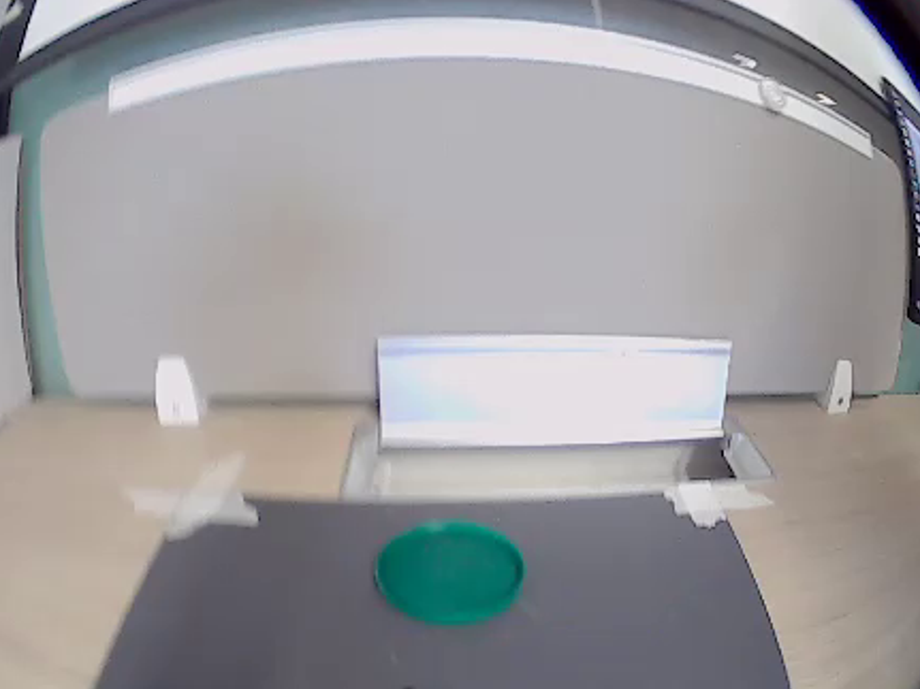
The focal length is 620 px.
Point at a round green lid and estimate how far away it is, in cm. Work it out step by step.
Location: (453, 574)
Edge pixels: (376, 572), (524, 572)
Apparent size = 524 - 376 = 148 px
Physical size ≈ 8.7 cm
Depth = focal length * physical size / apparent size = 620 * 8.7 / 148 = 36.4 cm
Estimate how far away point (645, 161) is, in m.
0.422
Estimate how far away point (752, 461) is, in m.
0.438
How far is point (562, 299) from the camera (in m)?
0.482
